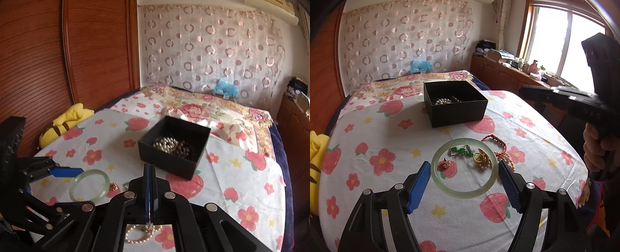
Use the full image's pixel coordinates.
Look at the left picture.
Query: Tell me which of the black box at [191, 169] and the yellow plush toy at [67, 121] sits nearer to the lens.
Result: black box
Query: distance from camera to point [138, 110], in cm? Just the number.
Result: 102.3
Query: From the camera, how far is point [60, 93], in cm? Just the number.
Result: 74.8
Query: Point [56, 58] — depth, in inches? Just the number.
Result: 24.7
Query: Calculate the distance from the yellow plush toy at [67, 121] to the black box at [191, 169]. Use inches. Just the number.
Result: 26.2
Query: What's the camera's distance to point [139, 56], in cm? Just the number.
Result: 218.5
